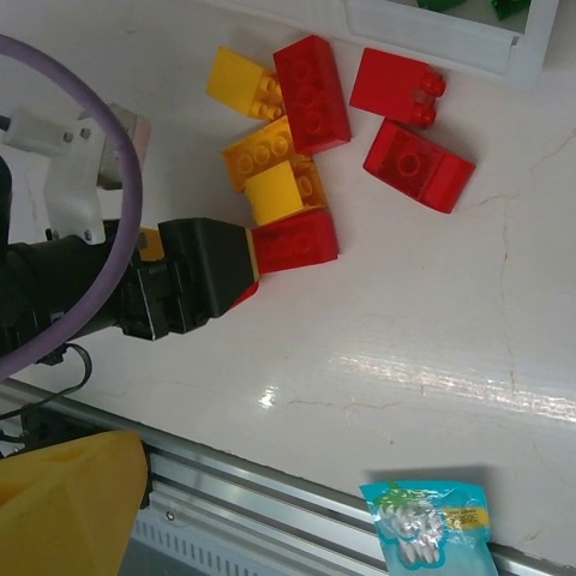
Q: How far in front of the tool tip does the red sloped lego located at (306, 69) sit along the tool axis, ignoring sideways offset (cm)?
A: 24.8
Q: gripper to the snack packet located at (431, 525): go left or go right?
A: right
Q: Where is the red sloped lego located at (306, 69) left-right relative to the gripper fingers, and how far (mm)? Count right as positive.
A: -36
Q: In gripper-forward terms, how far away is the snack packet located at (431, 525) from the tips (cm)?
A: 14.2
